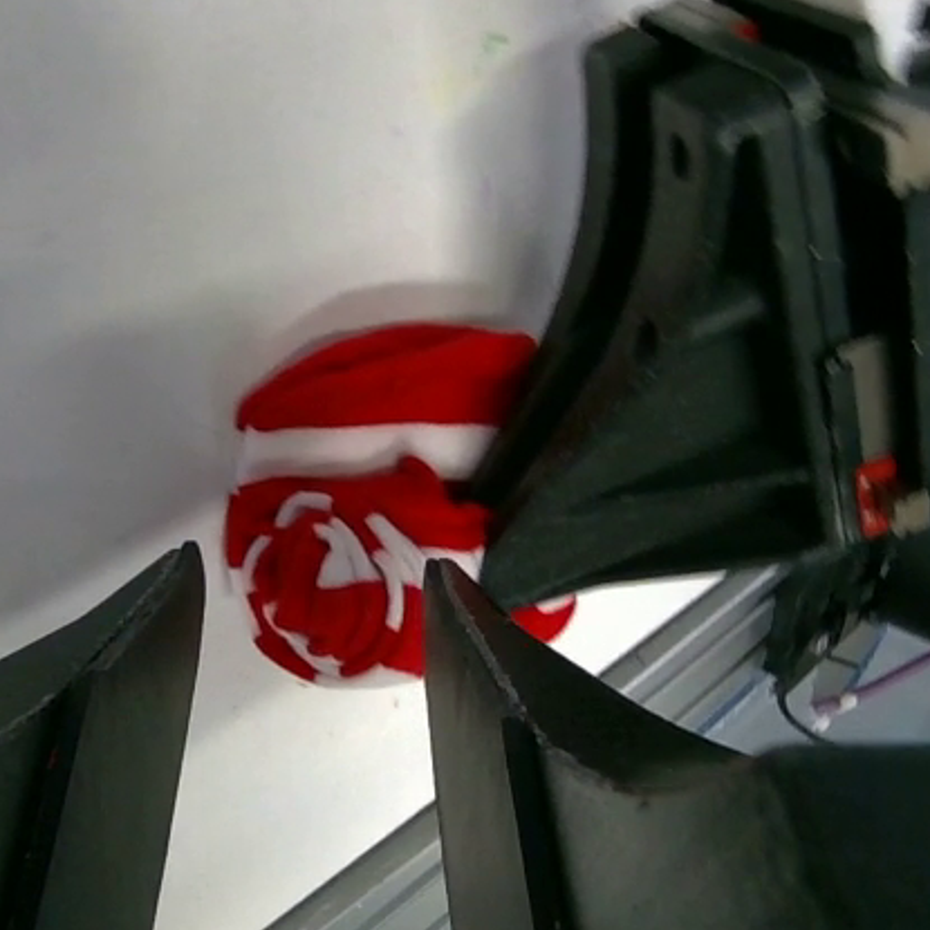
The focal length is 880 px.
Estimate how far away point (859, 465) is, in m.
0.166
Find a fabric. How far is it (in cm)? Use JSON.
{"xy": [361, 435], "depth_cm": 20.3}
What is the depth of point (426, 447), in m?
0.213
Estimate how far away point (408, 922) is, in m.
0.290
